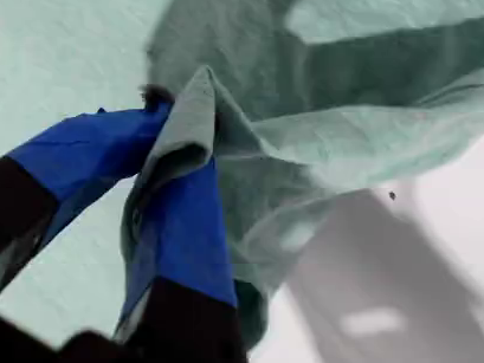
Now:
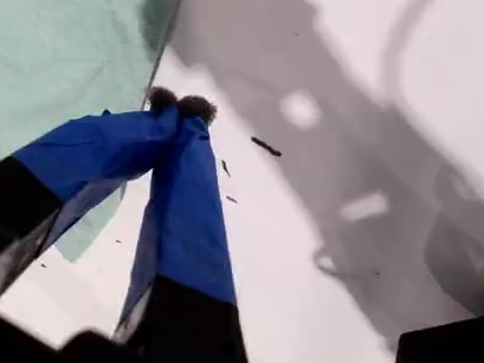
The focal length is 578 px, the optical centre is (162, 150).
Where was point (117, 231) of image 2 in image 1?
out of view
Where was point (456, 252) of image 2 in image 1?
out of view
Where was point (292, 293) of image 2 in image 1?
out of view
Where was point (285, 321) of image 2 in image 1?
out of view
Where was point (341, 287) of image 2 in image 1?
out of view
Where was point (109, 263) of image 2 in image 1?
out of view
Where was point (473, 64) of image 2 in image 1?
out of view
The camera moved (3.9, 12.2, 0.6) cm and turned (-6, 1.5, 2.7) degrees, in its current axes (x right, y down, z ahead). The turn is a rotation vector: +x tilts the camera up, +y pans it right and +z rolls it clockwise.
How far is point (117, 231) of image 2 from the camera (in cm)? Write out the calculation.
Same point in image 1: out of view, so can't triangulate
Depth: about 32.8 cm
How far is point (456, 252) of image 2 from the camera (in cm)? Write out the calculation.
Same point in image 1: out of view, so can't triangulate
Depth: about 24.0 cm
